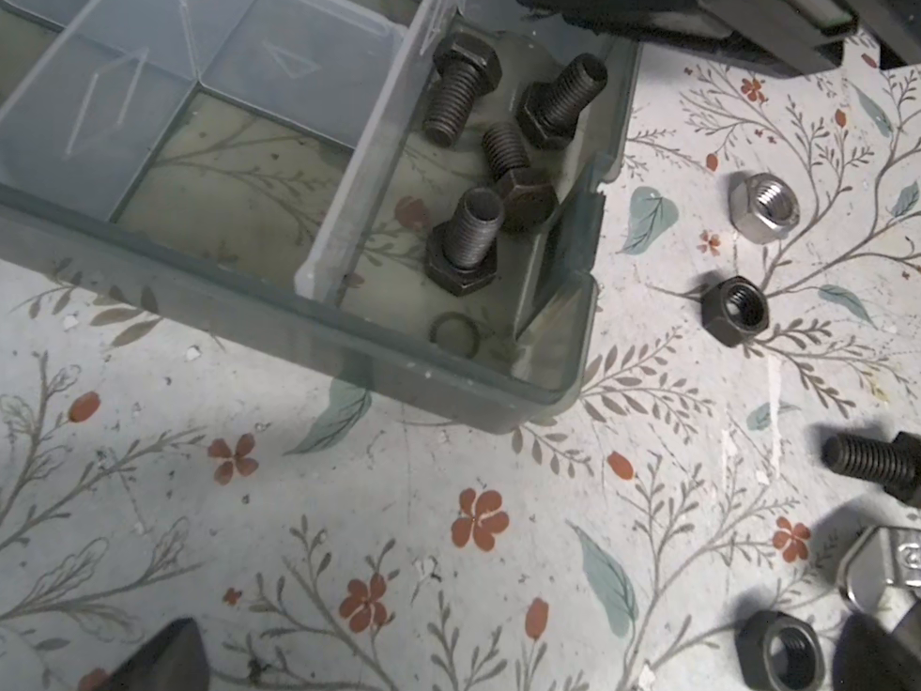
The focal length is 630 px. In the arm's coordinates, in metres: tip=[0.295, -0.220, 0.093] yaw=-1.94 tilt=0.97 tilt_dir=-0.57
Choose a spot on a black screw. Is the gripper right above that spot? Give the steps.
Black screw: at (884, 466)
Spot straight below the gripper: (426, 652)
Error right in the image ≈ 0.149 m
Error up in the image ≈ 0.050 m
Image right, in the arm's axes = (cos(yaw), sin(yaw)) = (cos(-1.94), sin(-1.94)) = (-0.361, -0.933)
Image up, in the arm's axes = (-sin(yaw), cos(yaw)) = (0.933, -0.361)
Move = error right × image right + error up × image up = 0.149 × (-0.361, -0.933) + 0.050 × (0.933, -0.361) = (-0.007, -0.157) m
Target = tip + move = (0.295, -0.220) + (-0.007, -0.157) = (0.288, -0.377) m
Distance to move = √((-0.007)² + (-0.157)²) = 0.157 m
Lined up (within 0.02 m)? 0.157 ≥ 0.02, so no
